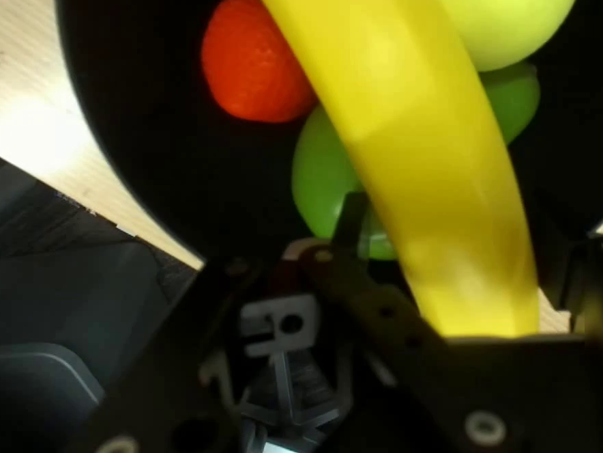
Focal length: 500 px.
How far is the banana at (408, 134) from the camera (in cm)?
13.2
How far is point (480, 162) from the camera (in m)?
0.13
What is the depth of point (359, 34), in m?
0.12
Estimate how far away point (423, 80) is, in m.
0.12
